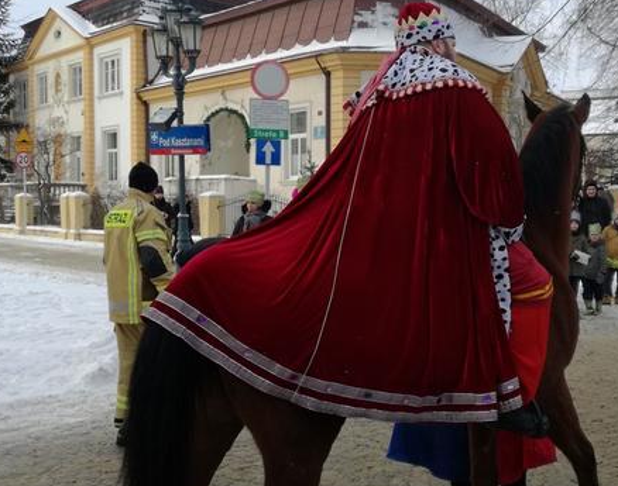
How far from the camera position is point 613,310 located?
11.4 m

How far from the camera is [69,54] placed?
34.7 m

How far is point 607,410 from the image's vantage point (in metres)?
5.82

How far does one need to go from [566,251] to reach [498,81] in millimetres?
22398

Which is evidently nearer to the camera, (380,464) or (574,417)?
(574,417)

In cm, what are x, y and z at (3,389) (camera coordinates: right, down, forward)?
(-286, 137, 669)

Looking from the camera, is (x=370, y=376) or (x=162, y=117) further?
(x=162, y=117)

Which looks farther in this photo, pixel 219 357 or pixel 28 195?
pixel 28 195

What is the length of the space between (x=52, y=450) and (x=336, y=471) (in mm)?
2077

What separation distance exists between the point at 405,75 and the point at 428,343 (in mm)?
965

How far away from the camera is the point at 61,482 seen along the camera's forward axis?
446cm

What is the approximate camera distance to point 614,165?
116ft

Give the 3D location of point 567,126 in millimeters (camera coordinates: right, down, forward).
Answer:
(1212, -548, 3329)

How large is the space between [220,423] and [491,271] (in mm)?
1107

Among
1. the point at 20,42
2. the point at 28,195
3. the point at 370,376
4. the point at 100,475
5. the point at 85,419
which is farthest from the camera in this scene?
the point at 20,42

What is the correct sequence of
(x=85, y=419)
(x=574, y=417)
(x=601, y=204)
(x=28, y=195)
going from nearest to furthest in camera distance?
(x=574, y=417) → (x=85, y=419) → (x=601, y=204) → (x=28, y=195)

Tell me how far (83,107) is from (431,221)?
3341cm

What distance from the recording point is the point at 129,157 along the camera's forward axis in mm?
30688

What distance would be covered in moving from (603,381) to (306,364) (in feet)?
17.6

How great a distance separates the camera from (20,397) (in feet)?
21.2

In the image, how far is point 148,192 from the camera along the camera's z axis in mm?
5506

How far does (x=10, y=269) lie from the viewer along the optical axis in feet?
52.0

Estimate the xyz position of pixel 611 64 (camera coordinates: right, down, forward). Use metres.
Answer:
(8.73, -5.17, 20.51)
